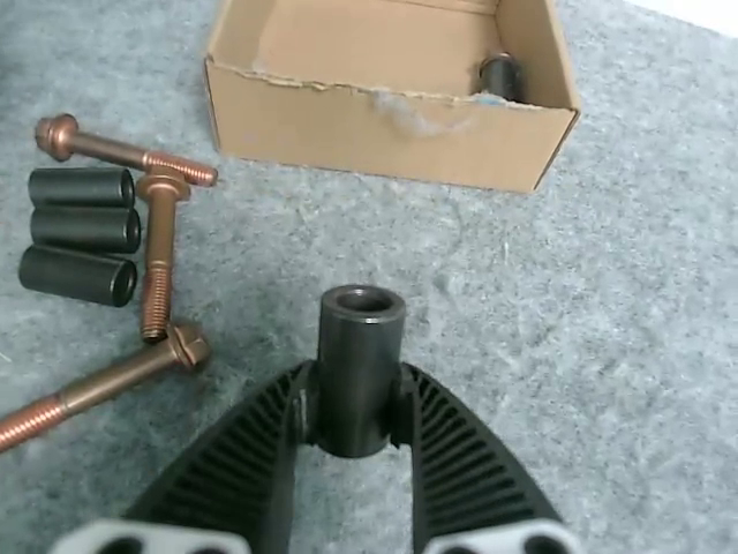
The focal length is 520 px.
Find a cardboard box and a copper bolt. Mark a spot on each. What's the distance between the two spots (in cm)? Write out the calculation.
Cardboard box: at (354, 85), depth ≈ 20.6 cm
Copper bolt: at (60, 137), depth ≈ 22.0 cm
Difference in the image plane ≈ 12.6 cm
Depth difference = 22.0 − 20.6 = 1.4 cm
Total distance = √(difference in the image plane² + depth difference²) = √(12.6² + 1.4²) = 12.7 cm
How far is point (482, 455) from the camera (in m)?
0.095
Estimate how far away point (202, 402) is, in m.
0.181
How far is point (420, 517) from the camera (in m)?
0.082
